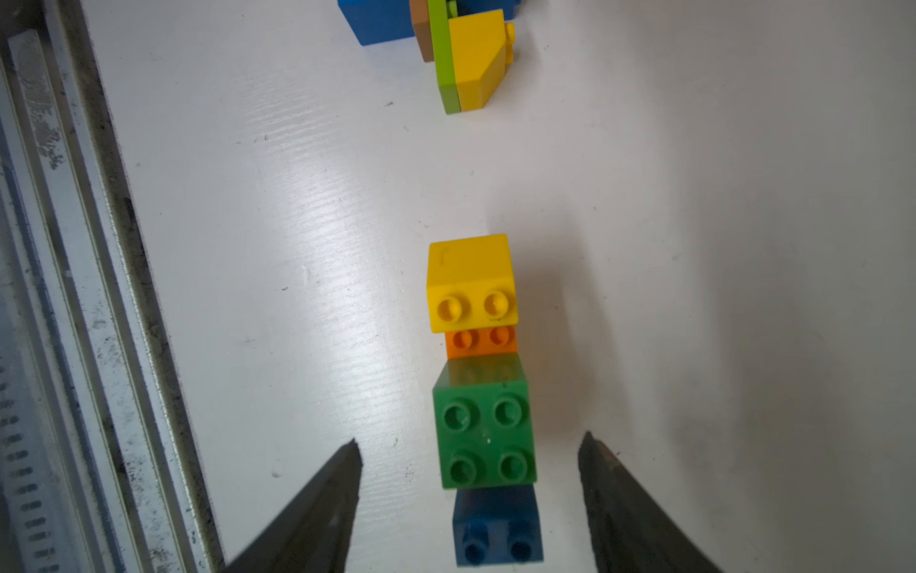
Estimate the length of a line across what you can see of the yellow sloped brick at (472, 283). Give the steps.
Real size ≈ 3.5 cm
Edge pixels: (426, 289), (514, 278)
Size in the image = √((514 - 426)² + (289 - 278)²) = 89 px
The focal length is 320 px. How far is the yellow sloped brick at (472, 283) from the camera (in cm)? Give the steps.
Distance from the camera = focal length × real size / size in the image = 320 × 3.5 / 89 = 12.6 cm
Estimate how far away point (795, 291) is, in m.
0.190
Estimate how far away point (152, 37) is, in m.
0.204
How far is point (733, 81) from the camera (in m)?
0.188
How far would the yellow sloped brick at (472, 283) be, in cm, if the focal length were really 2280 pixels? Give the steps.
Distance from the camera = focal length × real size / size in the image = 2280 × 3.5 / 89 = 89.7 cm
